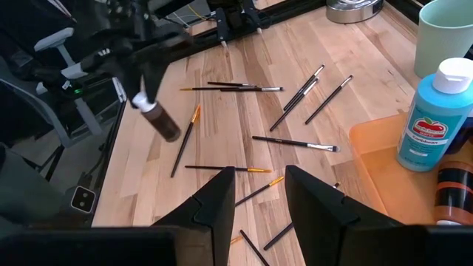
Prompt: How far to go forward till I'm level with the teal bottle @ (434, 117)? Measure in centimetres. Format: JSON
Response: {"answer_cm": 14.0}

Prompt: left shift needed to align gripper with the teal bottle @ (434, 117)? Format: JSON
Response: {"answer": false}

